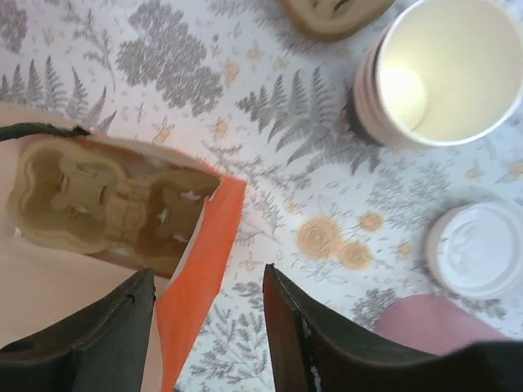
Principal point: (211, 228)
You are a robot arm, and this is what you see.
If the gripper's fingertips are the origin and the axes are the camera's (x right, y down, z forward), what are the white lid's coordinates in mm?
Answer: (253, -2, 213)
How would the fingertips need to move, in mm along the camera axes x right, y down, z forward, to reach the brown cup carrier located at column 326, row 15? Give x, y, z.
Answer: (106, -212, 194)
